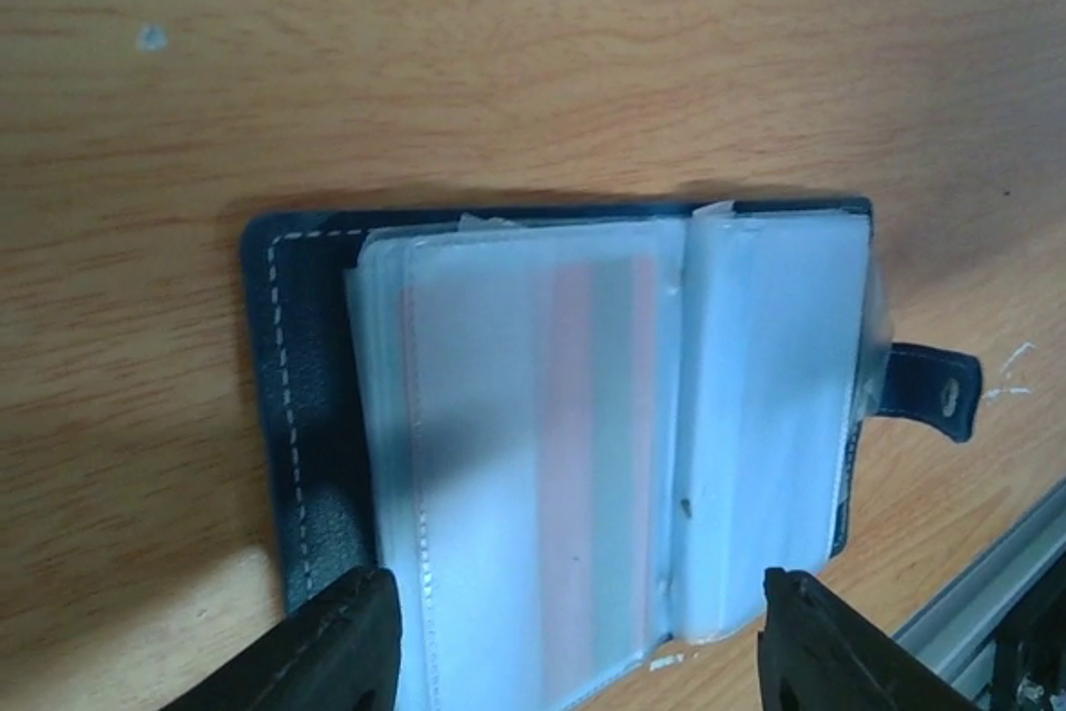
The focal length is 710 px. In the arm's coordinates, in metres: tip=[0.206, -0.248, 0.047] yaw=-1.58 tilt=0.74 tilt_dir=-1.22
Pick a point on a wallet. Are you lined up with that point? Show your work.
Wallet: at (570, 416)
Where the gripper would land if lowered vertically: (465, 532)
Offset right in the picture ≈ 0.022 m
Offset up in the picture ≈ 0.016 m
Picture right, in the arm's axes = (cos(yaw), sin(yaw)) = (cos(-1.58), sin(-1.58)) = (-0.009, -1.000)
Picture up, in the arm's axes = (-sin(yaw), cos(yaw)) = (1.000, -0.009)
Move = offset right × picture right + offset up × picture up = 0.022 × (-0.009, -1.000) + 0.016 × (1.000, -0.009) = (0.016, -0.022) m
New position = tip + move = (0.206, -0.248) + (0.016, -0.022) = (0.222, -0.270) m
Distance to move = √(0.016² + (-0.022)²) = 0.027 m
Lined up (within 0.02 m)? 0.027 ≥ 0.02, so no
